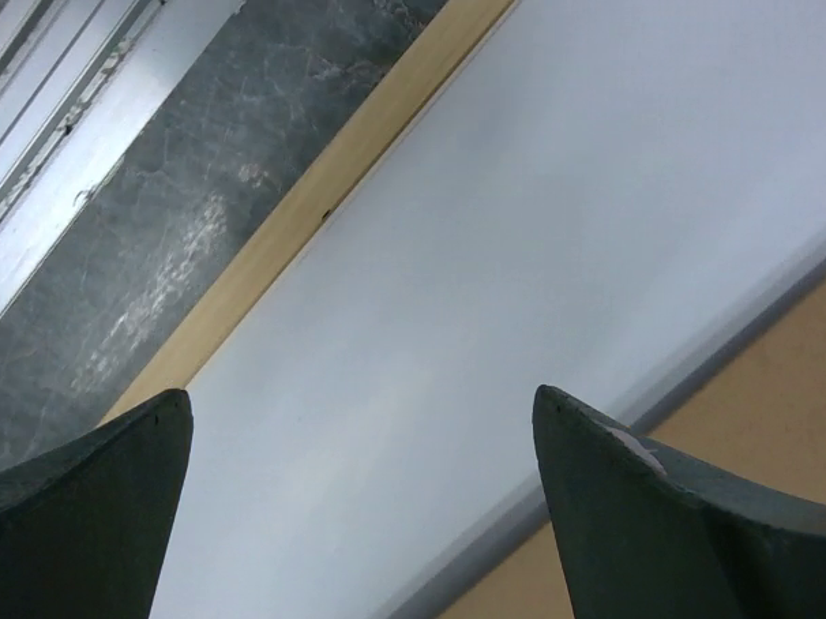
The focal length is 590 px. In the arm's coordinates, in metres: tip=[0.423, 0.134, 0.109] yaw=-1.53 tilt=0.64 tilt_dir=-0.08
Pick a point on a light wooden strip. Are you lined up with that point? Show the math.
Light wooden strip: pixel (248, 266)
Where the gripper would land if lowered straight down: (341, 315)
Gap right in the image ~ -0.035 m
Gap up in the image ~ 0.021 m
Image right, in the arm's axes = (cos(yaw), sin(yaw)) = (cos(-1.53), sin(-1.53)) = (0.041, -0.999)
Image up, in the arm's axes = (-sin(yaw), cos(yaw)) = (0.999, 0.041)
Move = gap right * image right + gap up * image up = -0.035 * (0.041, -0.999) + 0.021 * (0.999, 0.041) = (0.020, 0.036) m
New position = tip + move = (0.423, 0.134) + (0.020, 0.036) = (0.443, 0.170) m
Distance to move = sqrt(0.020**2 + 0.036**2) = 0.041 m
Lined up (within 0.02 m)? 0.041 >= 0.02, so no
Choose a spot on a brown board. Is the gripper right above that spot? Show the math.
Brown board: pixel (810, 416)
Where the gripper would land if lowered straight down: (341, 315)
Gap right in the image ~ 0.219 m
Gap up in the image ~ -0.054 m
Image right, in the arm's axes = (cos(yaw), sin(yaw)) = (cos(-1.53), sin(-1.53)) = (0.041, -0.999)
Image up, in the arm's axes = (-sin(yaw), cos(yaw)) = (0.999, 0.041)
Move = gap right * image right + gap up * image up = 0.219 * (0.041, -0.999) + (-0.054) * (0.999, 0.041) = (-0.045, -0.221) m
New position = tip + move = (0.423, 0.134) + (-0.045, -0.221) = (0.378, -0.087) m
Distance to move = sqrt((-0.045)**2 + (-0.221)**2) = 0.226 m
Lined up (within 0.02 m)? 0.226 >= 0.02, so no
